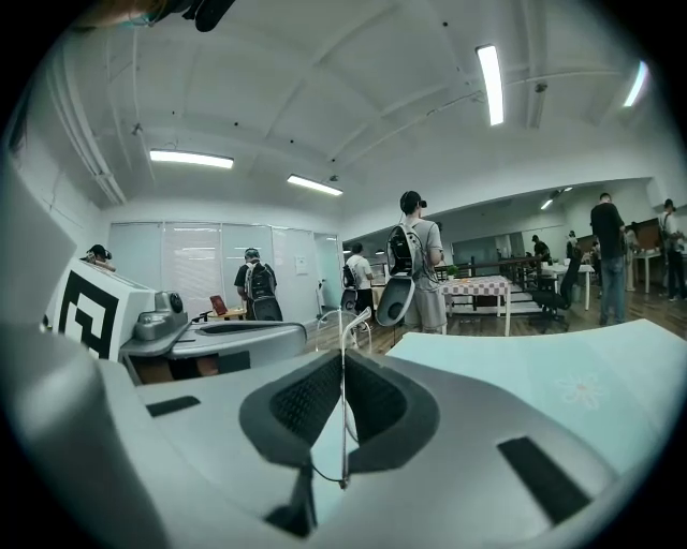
Q: How far apart are point column 232, row 160 and point column 383, row 226 in real space, point to point (cm)? Return JSON.
A: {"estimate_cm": 330}
Q: How far apart are point column 447, row 151 and point column 480, row 195 in real space, point to point (cm)? Return JSON.
A: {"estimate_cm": 115}
Q: How far apart are point column 461, row 199 and point column 230, row 183 in real space, point to point (cm)? Return JSON.
A: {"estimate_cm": 457}
Q: Can you tell me which is farther away, point column 383, row 226 or point column 249, row 217? Return JSON.
A: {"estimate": "point column 383, row 226"}
Q: Find the depth of point column 480, row 195. (Unit: cm) Return JSON.
A: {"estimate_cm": 227}
Q: Say the depth of point column 461, row 199. (Unit: cm) Return JSON.
A: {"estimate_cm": 254}
